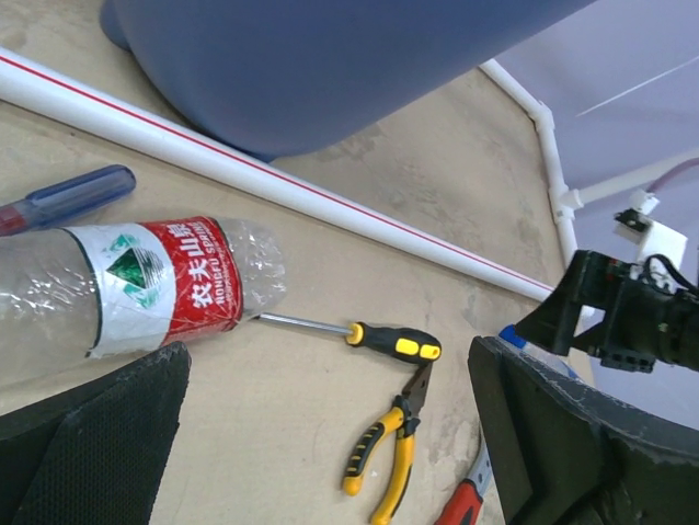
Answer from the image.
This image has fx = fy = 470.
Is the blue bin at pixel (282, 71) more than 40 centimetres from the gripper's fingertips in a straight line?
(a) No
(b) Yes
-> (a)
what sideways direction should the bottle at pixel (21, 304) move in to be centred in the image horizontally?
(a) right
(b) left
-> (a)
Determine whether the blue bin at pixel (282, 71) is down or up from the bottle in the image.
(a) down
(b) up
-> (b)
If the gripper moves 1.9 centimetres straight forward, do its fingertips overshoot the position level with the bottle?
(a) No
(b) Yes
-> (a)
